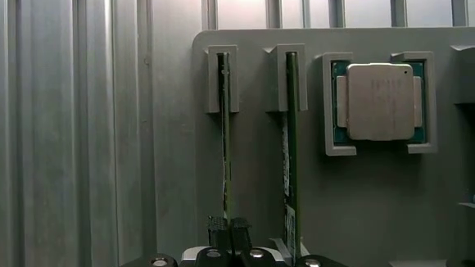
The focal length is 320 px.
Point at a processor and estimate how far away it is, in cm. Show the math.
Location: (378, 101)
Endpoints: (332, 102), (422, 101)
Span in the image = sqrt((422 - 332)^2 + (102 - 101)^2) = 90 px
Physical span: about 5.1 cm
Depth = focal length * physical span / span in the image = 320 * 5.1 / 90 = 18.1 cm
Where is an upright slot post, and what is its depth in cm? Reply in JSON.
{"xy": [221, 79], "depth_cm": 16.7}
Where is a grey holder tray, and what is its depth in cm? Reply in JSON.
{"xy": [360, 226], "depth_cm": 18.9}
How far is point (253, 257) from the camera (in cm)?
9.7
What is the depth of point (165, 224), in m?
0.192
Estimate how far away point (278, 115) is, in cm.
18.9
